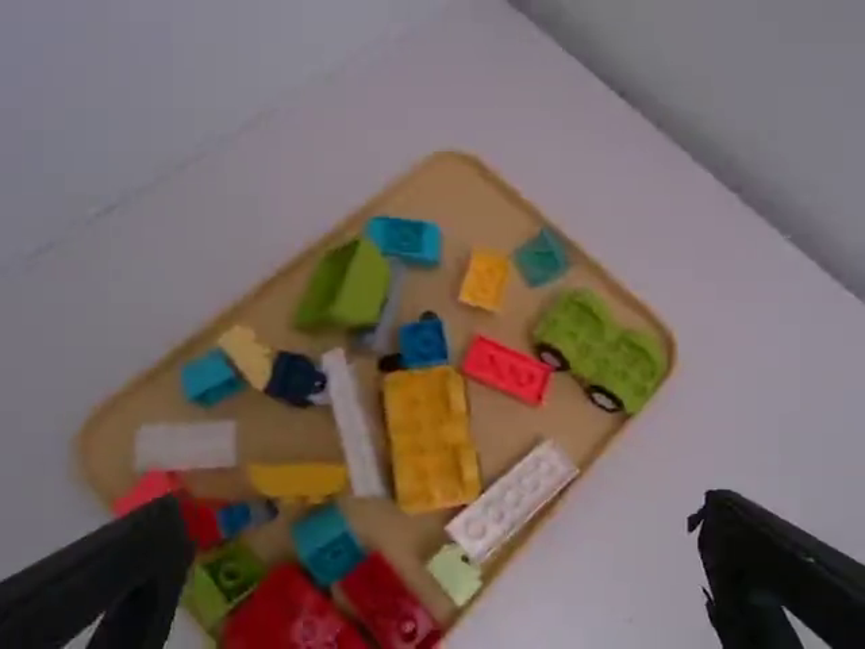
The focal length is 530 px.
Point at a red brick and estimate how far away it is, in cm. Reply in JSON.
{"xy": [506, 369], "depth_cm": 39.4}
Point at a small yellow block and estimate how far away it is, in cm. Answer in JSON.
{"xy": [484, 281], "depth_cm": 40.5}
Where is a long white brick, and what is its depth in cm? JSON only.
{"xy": [512, 498], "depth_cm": 36.2}
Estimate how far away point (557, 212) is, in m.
0.462
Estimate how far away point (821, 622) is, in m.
0.066
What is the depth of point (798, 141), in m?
0.443
